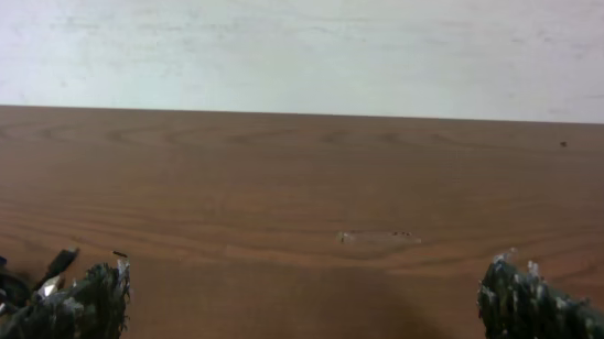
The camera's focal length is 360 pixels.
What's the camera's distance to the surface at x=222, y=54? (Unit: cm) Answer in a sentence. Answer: The surface at x=222, y=54 is at a depth of 57.6 centimetres.
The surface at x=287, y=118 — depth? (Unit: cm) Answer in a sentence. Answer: Measured from the camera, the surface at x=287, y=118 is 60.5 centimetres away.
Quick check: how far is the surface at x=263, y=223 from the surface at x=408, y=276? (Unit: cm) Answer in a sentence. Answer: The estimated distance from the surface at x=408, y=276 to the surface at x=263, y=223 is 14.9 centimetres.
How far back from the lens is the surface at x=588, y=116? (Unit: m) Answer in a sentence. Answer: The z-distance from the camera to the surface at x=588, y=116 is 0.593 metres.
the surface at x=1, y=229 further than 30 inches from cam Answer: No.
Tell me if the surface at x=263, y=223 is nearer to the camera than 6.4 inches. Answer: No.
